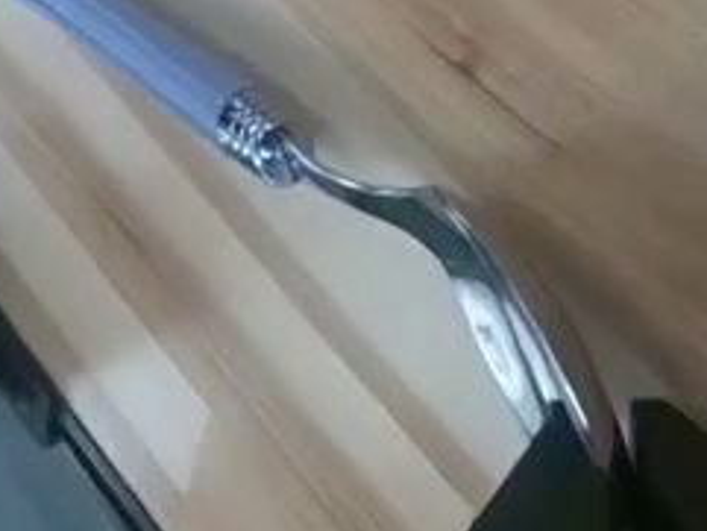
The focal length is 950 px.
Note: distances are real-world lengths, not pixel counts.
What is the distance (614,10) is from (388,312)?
59mm

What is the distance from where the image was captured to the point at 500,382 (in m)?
0.12

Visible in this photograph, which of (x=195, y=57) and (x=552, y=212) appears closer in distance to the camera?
(x=552, y=212)

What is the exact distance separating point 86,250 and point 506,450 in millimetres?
114

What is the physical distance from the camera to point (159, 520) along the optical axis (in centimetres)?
22.9

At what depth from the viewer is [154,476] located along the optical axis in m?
0.22

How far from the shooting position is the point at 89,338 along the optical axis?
0.737 ft

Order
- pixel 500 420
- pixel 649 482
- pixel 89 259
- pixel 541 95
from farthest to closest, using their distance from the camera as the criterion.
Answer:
pixel 89 259
pixel 500 420
pixel 541 95
pixel 649 482

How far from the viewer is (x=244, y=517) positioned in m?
0.20

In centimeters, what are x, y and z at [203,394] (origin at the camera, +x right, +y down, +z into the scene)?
(-2.8, 2.5, 19.2)

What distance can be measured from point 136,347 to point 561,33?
13.3cm

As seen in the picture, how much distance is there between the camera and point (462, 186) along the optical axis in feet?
0.39

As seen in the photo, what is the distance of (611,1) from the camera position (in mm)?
94

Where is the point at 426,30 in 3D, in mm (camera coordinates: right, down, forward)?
(9, -28, 115)

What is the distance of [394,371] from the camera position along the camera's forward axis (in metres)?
0.14

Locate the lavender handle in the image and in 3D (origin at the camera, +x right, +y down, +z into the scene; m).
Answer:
(110, 19), at (-0.037, -0.039, 0.159)

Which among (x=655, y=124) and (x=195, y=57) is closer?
(x=655, y=124)

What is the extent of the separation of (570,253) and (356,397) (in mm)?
55
